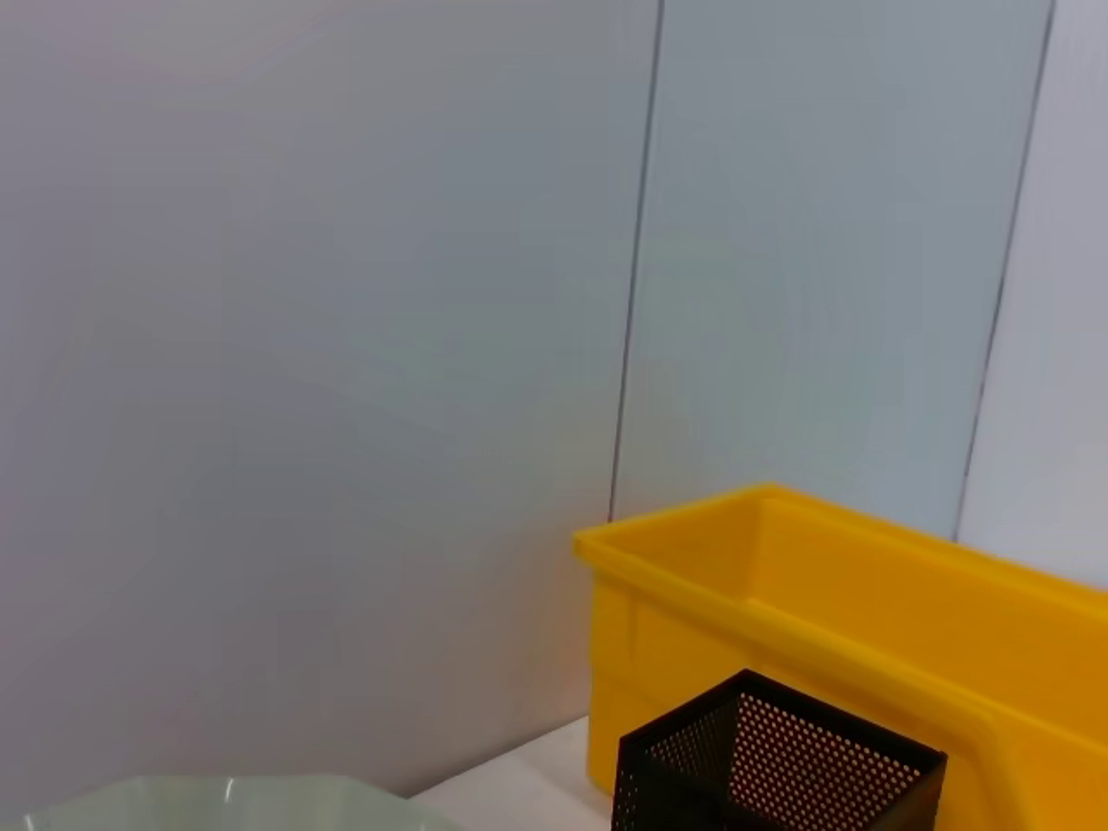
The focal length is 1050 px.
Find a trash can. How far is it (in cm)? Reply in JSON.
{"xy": [864, 591], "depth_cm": 51.1}
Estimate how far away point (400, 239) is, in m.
0.40
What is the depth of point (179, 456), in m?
0.36
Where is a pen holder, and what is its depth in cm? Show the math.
Position in the image: (779, 762)
Opposite edges: (618, 750), (935, 750)
Span in pixels = 935 - 618 = 317 px
Actual span ≈ 9.9 cm
Depth = focal length * actual span / span in pixels = 1050 * 9.9 / 317 = 32.8 cm
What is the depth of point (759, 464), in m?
0.60
